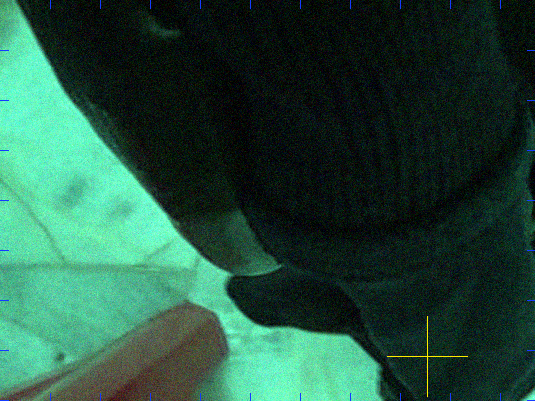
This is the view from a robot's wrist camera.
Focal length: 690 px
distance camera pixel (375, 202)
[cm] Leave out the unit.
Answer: 6.2
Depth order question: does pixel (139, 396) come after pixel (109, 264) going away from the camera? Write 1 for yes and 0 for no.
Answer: 0
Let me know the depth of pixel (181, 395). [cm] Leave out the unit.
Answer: 56.0
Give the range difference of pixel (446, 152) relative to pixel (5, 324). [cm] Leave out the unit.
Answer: -69.1
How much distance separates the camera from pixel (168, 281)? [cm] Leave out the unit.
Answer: 70.2
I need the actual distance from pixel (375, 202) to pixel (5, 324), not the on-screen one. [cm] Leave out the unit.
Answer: 75.5
